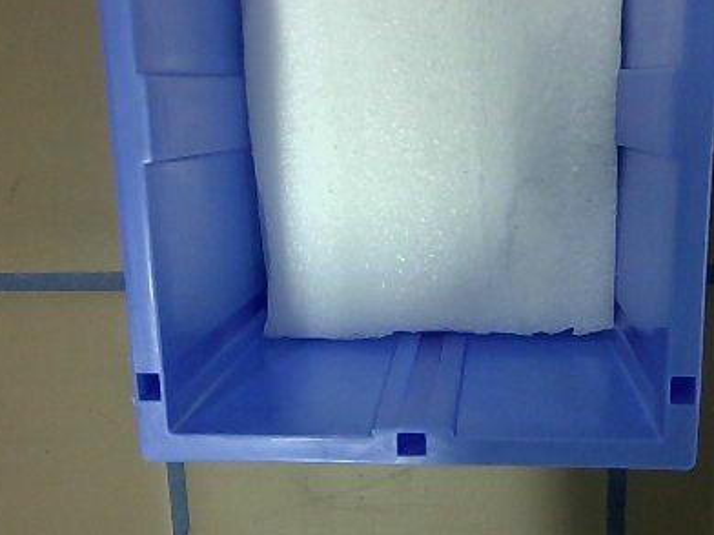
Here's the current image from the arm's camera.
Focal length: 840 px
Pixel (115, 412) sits 18 in from the camera.
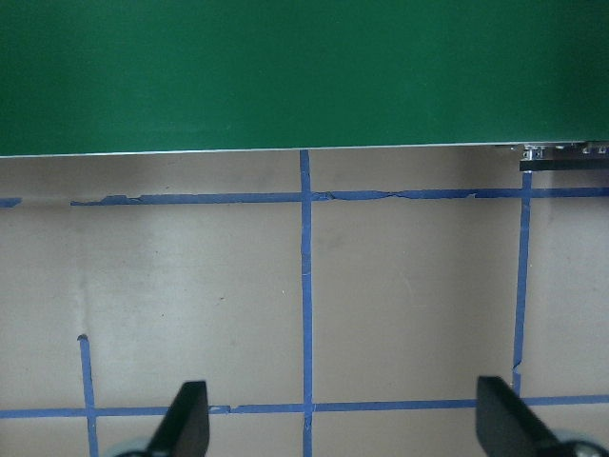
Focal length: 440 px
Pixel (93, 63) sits 15 in from the camera.
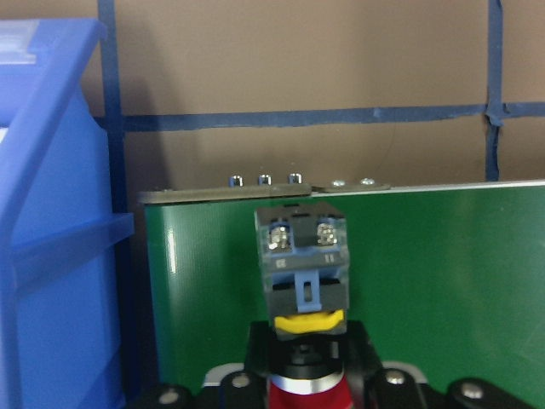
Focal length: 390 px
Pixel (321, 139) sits 10 in from the camera.
